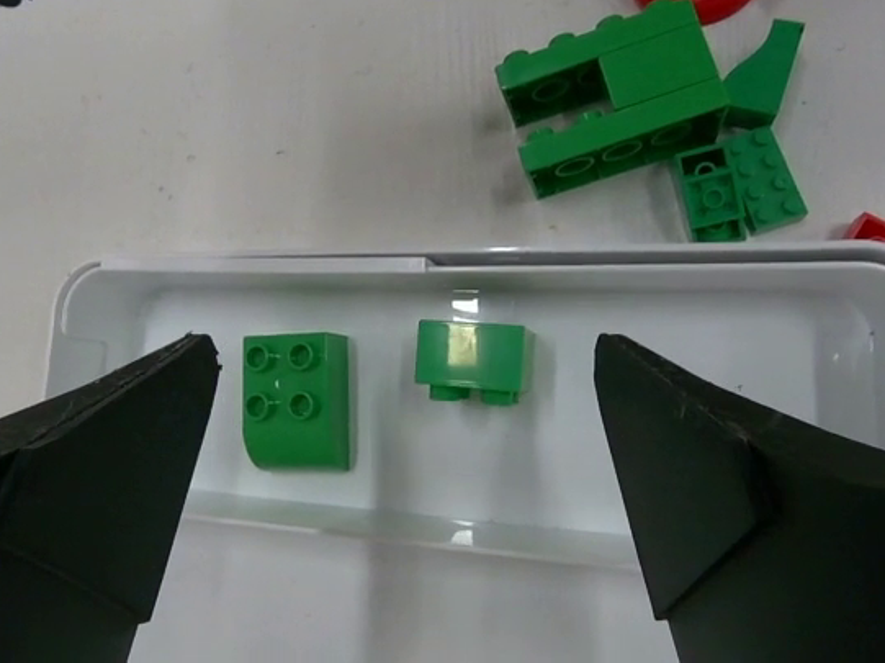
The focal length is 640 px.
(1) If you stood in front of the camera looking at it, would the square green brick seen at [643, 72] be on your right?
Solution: no
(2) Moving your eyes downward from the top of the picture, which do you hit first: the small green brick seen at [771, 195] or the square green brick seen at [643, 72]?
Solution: the square green brick
